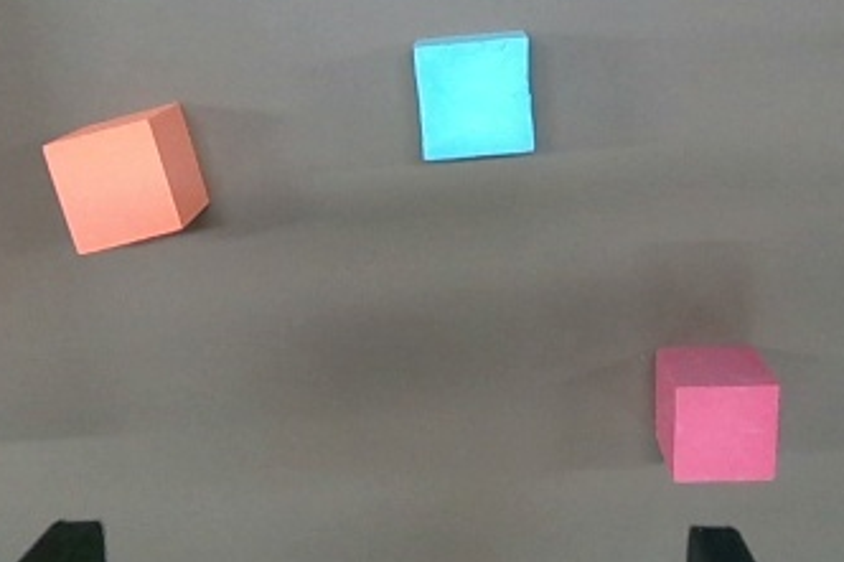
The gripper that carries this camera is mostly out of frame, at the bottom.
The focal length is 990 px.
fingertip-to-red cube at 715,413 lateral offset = Right: 0.15 metres.
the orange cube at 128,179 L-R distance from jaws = Left: 0.17 metres.
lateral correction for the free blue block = Right.
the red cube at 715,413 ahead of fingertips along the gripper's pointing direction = 0.38 metres.
